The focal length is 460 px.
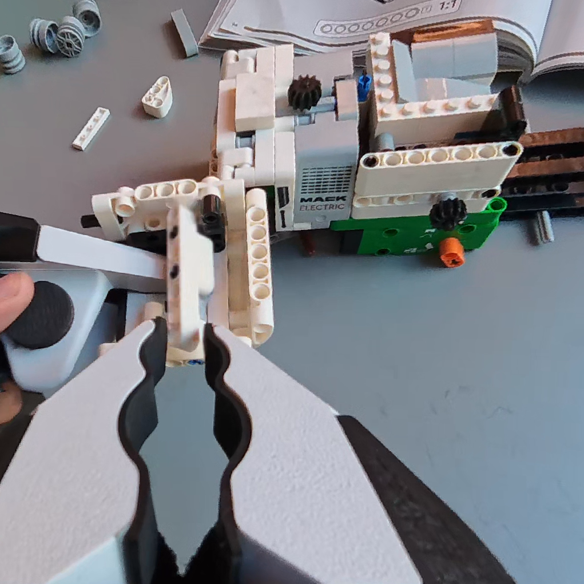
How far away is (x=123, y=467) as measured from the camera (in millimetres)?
73

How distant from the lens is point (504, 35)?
0.29m

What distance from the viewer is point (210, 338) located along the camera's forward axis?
0.12 meters

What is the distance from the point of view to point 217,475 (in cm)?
19.7

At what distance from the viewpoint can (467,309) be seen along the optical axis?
0.24m

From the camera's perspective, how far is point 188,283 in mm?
157

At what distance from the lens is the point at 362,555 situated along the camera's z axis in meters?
0.07

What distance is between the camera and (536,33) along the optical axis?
11.78 inches

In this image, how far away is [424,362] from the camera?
0.23 meters
